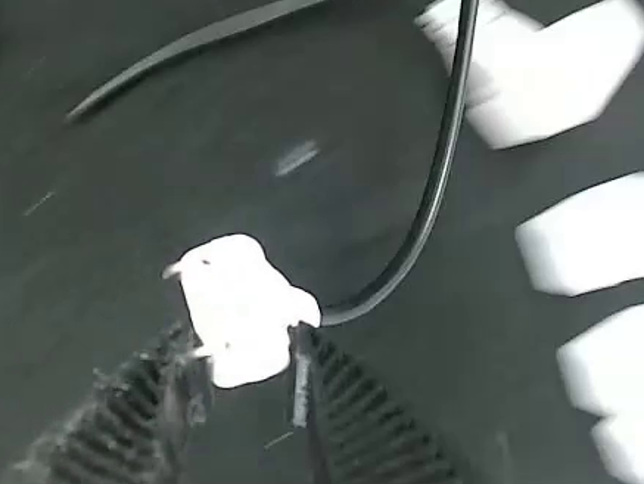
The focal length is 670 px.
How far back from the lens is the point at 15,340? Reply in plain English.
Answer:
Relative to the camera, the point at 15,340 sits at a depth of 18.8 cm.
For this photo, is the point at 585,201 or the point at 64,239 closer to the camera? Reply in plain English.
Answer:
Of the point at 585,201 and the point at 64,239, nearest the camera position is the point at 64,239.
How much distance separates the camera from the point at 604,374? Reply in plain English.
Answer:
The depth of the point at 604,374 is 29.2 cm.
Please tell me the depth of the point at 137,241 as seen from the camera. Reply in plain English.
Answer:
The image puts the point at 137,241 at a depth of 20.0 cm.
Looking at this photo, what's the depth of the point at 603,220? Reply in plain English.
Answer:
The image puts the point at 603,220 at a depth of 28.3 cm.
How much distance lies between the point at 585,201 and the point at 604,374, point to point? Reply in plain English.
Answer:
distance from the point at 585,201 to the point at 604,374 is roughly 7.5 cm
